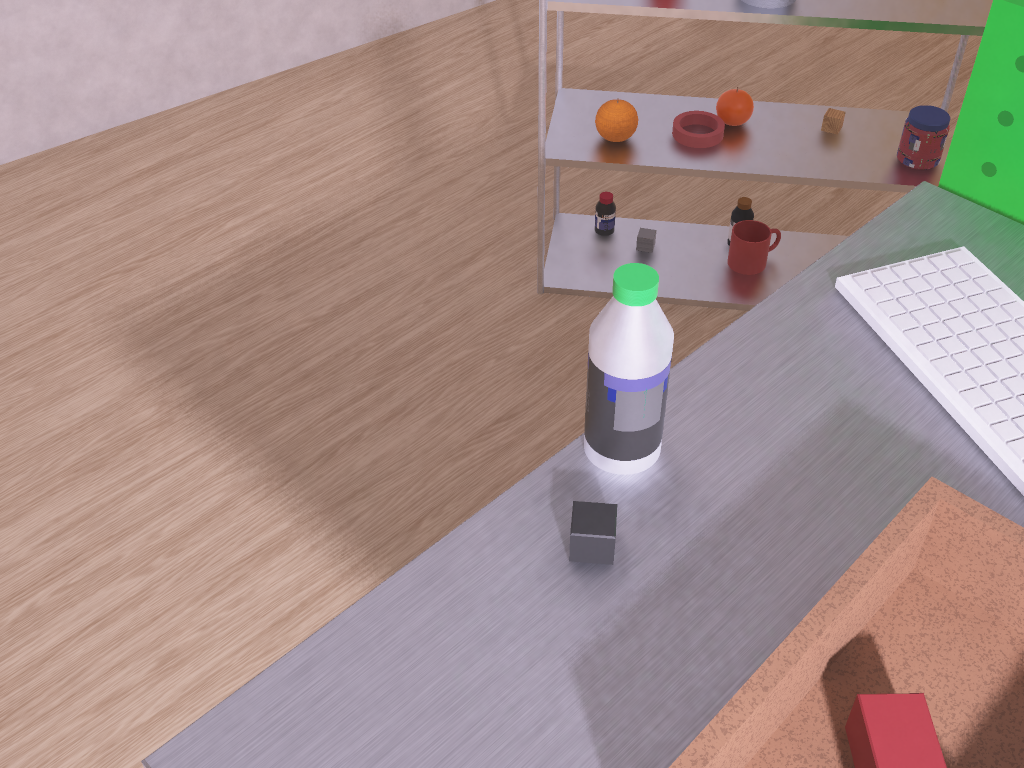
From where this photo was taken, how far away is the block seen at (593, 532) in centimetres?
It's 75.8 centimetres away.

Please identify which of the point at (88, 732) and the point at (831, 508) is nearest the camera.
Going with the point at (831, 508).

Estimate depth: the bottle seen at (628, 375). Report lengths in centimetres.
Its depth is about 76.7 centimetres.

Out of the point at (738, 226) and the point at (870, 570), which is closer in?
The point at (870, 570) is nearer.

